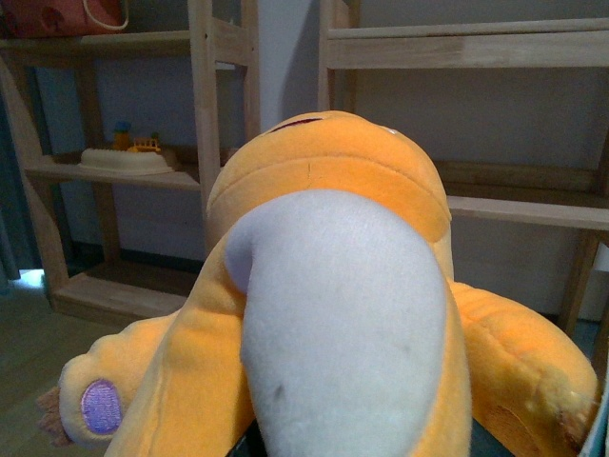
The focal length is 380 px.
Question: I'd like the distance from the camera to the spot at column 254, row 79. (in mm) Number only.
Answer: 918

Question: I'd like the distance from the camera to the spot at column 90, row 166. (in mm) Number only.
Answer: 980

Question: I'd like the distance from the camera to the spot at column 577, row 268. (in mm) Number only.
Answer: 903

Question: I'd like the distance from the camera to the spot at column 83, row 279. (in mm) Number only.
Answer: 1193

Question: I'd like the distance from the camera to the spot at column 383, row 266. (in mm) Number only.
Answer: 68

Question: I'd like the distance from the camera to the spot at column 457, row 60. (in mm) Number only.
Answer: 669

